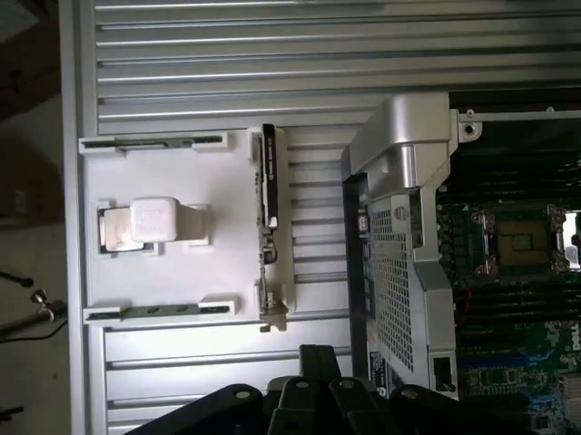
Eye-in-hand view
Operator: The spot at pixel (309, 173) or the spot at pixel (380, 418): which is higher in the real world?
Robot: the spot at pixel (380, 418)
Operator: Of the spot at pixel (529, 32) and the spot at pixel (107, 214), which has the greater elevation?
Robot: the spot at pixel (107, 214)
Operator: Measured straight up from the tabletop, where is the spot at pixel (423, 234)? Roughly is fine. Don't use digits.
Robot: one hundred fifty millimetres
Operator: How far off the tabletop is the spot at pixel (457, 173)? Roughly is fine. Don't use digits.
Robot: sixteen millimetres
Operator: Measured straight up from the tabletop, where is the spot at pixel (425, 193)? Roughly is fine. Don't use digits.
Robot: one hundred fifty millimetres
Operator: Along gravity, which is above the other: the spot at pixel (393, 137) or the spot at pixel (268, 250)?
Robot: the spot at pixel (393, 137)
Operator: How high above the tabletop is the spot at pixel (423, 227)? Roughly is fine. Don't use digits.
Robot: one hundred fifty millimetres
